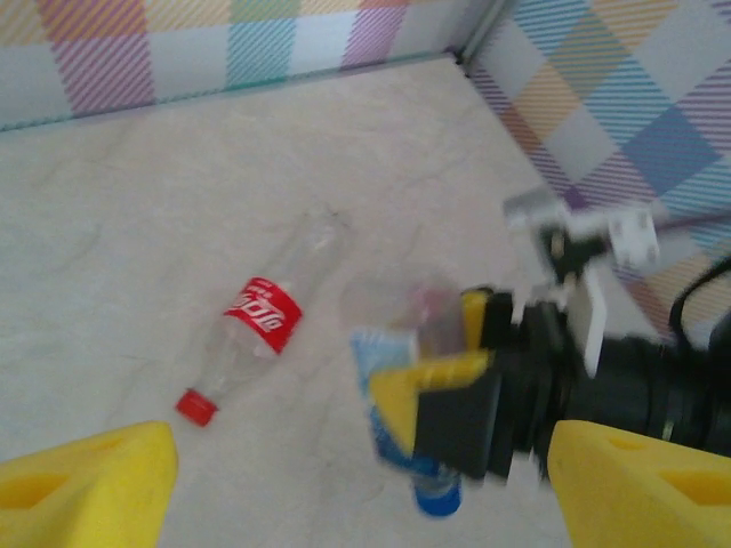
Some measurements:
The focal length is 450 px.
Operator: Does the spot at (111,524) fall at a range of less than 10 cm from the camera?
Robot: yes
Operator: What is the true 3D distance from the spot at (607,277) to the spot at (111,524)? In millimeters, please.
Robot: 680 mm
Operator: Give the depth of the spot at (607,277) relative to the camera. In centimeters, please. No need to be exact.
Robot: 63 cm
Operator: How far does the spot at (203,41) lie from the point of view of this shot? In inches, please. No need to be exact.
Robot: 19 in
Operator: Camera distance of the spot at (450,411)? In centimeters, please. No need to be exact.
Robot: 20 cm
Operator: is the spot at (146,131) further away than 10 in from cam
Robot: yes
